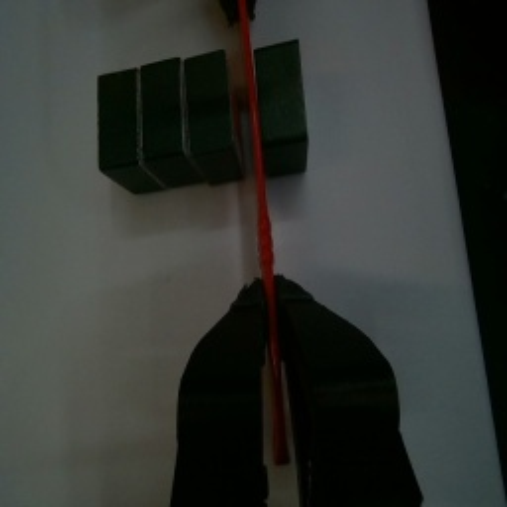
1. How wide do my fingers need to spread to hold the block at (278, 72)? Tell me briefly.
Somewhere near 18 mm.
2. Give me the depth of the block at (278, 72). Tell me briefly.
Estimated at 133 mm.
